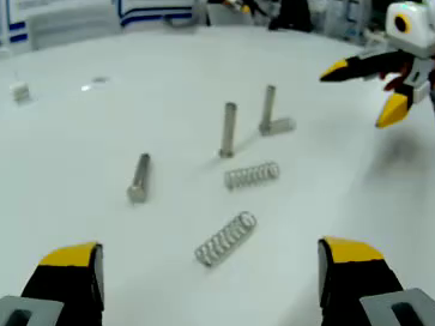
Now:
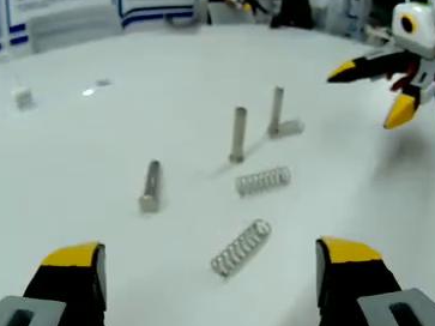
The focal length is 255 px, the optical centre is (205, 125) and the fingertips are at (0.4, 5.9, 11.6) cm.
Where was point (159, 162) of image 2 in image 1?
[150, 155]
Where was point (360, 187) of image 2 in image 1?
[352, 185]
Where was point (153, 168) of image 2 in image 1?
[144, 160]
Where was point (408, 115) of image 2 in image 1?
[400, 114]
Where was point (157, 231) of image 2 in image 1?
[146, 223]
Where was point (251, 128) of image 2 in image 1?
[241, 124]
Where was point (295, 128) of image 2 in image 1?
[286, 126]
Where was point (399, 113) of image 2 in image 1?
[392, 112]
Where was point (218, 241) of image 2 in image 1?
[204, 232]
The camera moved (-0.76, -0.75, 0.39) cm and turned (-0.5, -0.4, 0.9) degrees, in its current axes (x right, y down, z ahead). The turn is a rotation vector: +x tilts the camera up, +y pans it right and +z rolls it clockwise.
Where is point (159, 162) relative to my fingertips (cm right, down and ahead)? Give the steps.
In image 1: (150, 155)
Lens distortion: small
With the camera's turn undone = (150, 155) rotated by (0.5, 0.4, -0.9) degrees = (152, 154)
Shift in y = 154 - 162 = -8 px, too small to triangulate
Depth ~ 24.7 cm
Right of the camera = (x - centre x) * depth / focal length = (159 - 205) * 24.7 / 255 = -4.5 cm
Down from the camera = (y - centre y) * depth / focal length = (162 - 125) * 24.7 / 255 = 3.6 cm
From the fingertips = (right, down, depth) - fingertips = (-4.5, 3.6, 24.7) - (0.4, 5.9, 11.6) = (-4.9, -2.3, 13.1) cm
Is that point where the fingertips would close? no
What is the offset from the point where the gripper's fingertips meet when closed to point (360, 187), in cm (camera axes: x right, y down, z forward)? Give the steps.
In image 1: (352, 185)
Lens distortion: too large to triangulate
Depth ~ 22.5 cm
Right of the camera ~ 16.1 cm
Down from the camera ~ 6.4 cm
From the fingertips = (right, down, depth) - fingertips = (16.1, 6.4, 22.5) - (0.4, 5.9, 11.6) = (15.7, 0.5, 10.9) cm
Is that point where the fingertips would close? no
